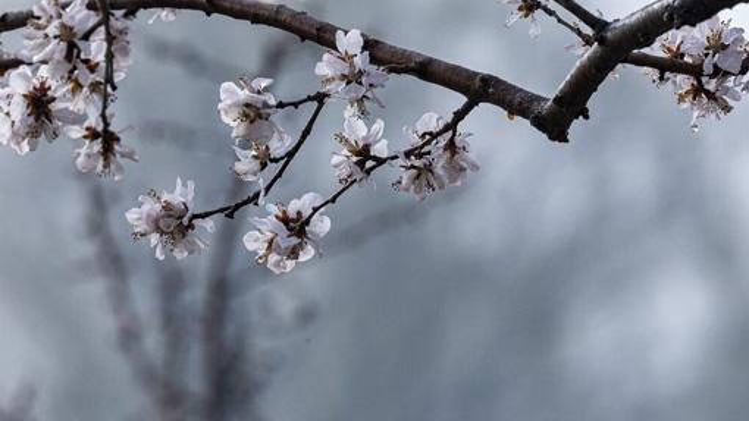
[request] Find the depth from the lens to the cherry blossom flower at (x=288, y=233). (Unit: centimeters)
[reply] Its depth is about 87.7 centimetres.
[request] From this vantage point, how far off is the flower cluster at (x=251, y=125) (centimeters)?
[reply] Around 83.9 centimetres.
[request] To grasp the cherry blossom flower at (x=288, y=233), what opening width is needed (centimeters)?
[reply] Around 3.8 centimetres across.
